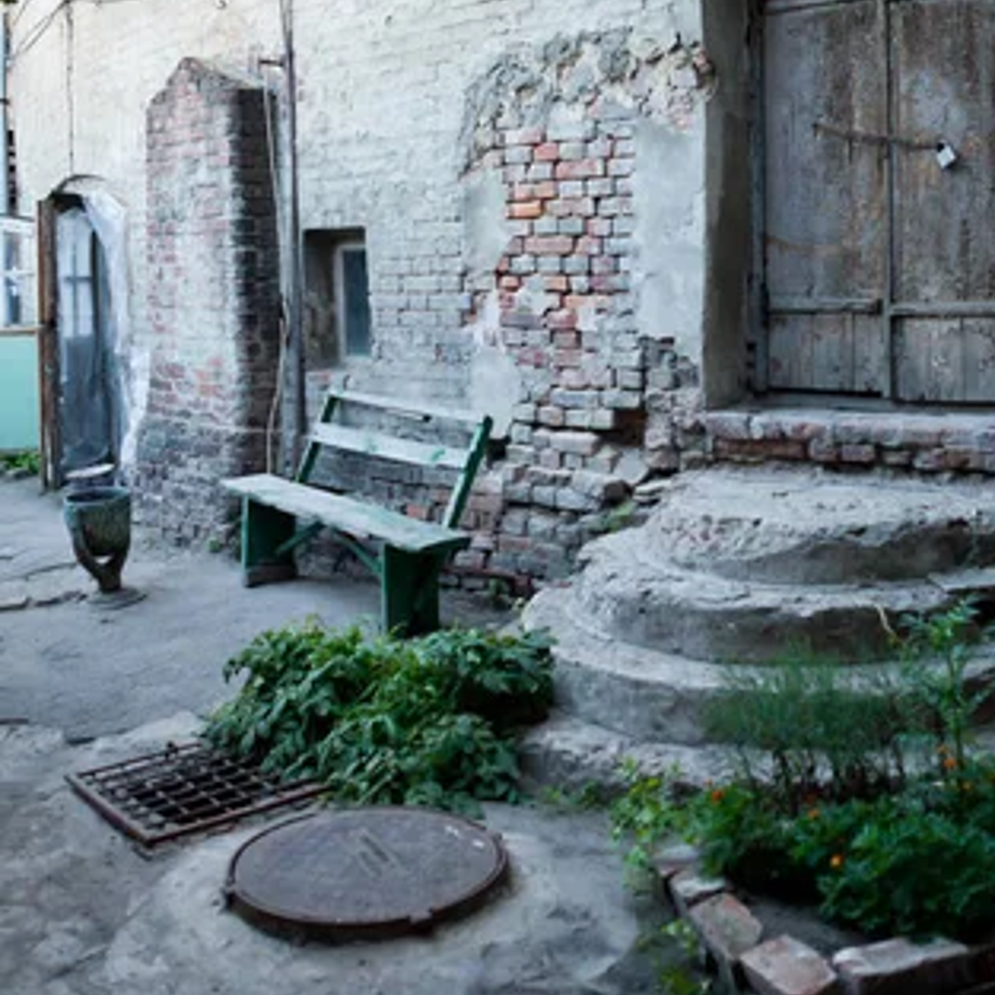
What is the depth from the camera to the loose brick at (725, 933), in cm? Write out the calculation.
Edges: (692, 906), (739, 965)
Real size parallel to the image plane ≈ 18.9 cm
Size in the image = √((739 − 692)² + (965 − 906)²) = 75 px
Focal length ≈ 1320 px
Distance = focal length × real size ÷ size in the image = 1320 × 18.9 ÷ 75 = 332.6 cm
